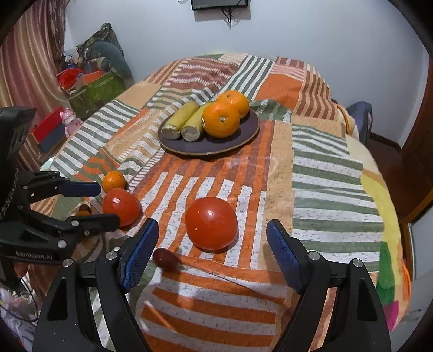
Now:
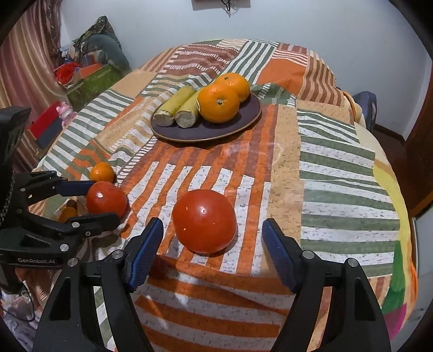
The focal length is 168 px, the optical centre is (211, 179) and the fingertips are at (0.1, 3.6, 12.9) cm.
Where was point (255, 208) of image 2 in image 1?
[253, 213]
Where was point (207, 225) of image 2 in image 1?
[214, 227]
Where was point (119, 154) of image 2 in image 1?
[130, 164]
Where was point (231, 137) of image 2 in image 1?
[232, 152]
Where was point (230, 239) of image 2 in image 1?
[232, 238]
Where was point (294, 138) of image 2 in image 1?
[288, 152]
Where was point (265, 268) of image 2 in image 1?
[262, 262]
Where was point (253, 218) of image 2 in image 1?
[251, 222]
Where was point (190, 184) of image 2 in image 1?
[197, 193]
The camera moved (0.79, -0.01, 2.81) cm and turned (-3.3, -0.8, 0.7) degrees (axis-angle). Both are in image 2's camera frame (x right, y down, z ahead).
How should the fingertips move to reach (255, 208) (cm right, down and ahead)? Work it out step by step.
In image 1: (253, 213)
Lens distortion: small
Corrected for the turn = (253, 213) rotated by (3.3, 0.8, -0.7) degrees = (255, 203)
Disparity in y = 203 − 208 = -5 px, too small to triangulate
Depth ≈ 14.5 cm
Right of the camera ≈ 4.0 cm
Down from the camera ≈ 2.6 cm
From the fingertips = (right, down, depth) − fingertips = (4.0, 2.6, 14.5) − (0.1, 3.6, 12.9) = (3.9, -1.0, 1.6) cm
Between the fingers? no
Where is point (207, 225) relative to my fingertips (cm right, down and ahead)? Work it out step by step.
In image 1: (214, 227)
Lens distortion: small
Corrected for the turn = (214, 227) rotated by (3.3, 0.8, -0.7) degrees = (217, 217)
Disparity in x = 217 − 207 = 10 px
Pixels from centre = 217 − 211 = 6 px
Depth = (focal length × move right − pixels from centre × move ahead) ÷ disparity = (168 × 0.79 − 6 × 2.81) ÷ 10 = (132.72 − 16.86) ÷ 10 = 115.86 ÷ 10 = 11.6 cm
Right of the camera = (x − centre x) × depth ÷ focal length = (207 − 211) × 11.6 ÷ 168 = -0.3 cm
Down from the camera = (y − centre y) × depth ÷ focal length = (225 − 179) × 11.6 ÷ 168 = 3.2 cm
From the fingertips = (right, down, depth) − fingertips = (-0.3, 3.2, 11.6) − (0.1, 3.6, 12.9) = (-0.4, -0.4, -1.3) cm
Between the fingers? yes
